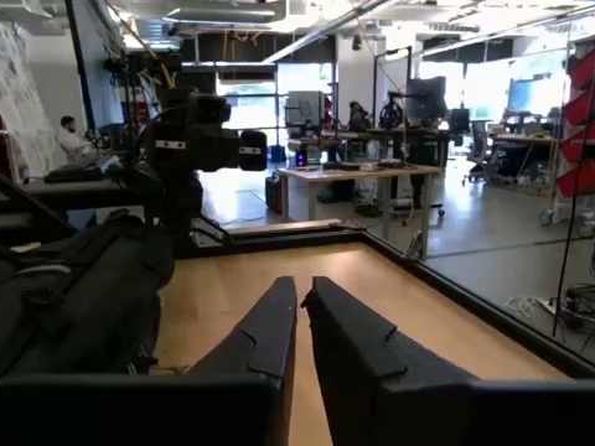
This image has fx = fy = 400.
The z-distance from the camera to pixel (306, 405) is 365 millimeters.
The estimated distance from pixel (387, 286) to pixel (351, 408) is 581 millimeters.
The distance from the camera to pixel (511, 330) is 493 millimeters.
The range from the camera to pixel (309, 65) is 5133 millimeters.
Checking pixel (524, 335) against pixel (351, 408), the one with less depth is pixel (351, 408).
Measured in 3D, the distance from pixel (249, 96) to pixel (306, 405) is 4977 millimeters.
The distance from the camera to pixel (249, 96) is 4988 millimeters.
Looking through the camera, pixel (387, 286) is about 634 millimeters away.
